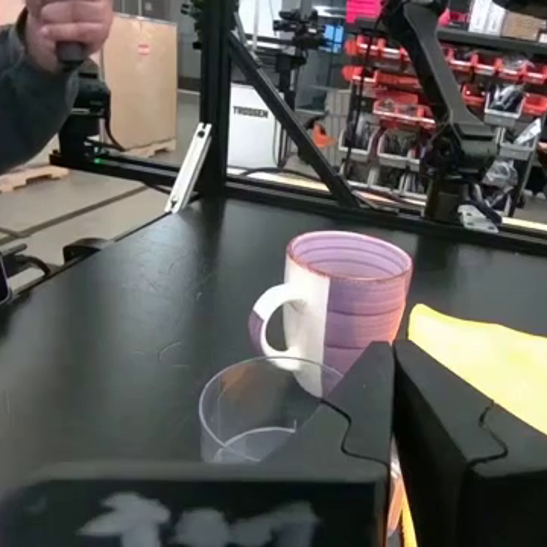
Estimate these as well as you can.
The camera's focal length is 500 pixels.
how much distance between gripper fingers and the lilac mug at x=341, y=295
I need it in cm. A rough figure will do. 19
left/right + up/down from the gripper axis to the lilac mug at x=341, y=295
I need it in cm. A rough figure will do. left: 1 and down: 6
